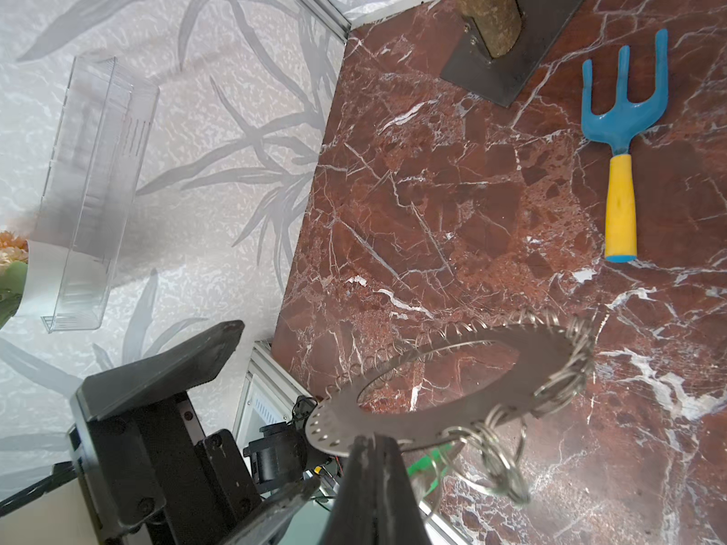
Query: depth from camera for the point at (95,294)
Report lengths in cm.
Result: 45.3
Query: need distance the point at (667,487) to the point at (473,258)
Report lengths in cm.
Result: 28.1
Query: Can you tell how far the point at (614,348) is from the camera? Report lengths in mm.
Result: 307
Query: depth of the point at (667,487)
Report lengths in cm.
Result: 27.0
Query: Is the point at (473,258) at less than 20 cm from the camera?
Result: No
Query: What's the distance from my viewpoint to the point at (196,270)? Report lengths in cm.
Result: 65.1
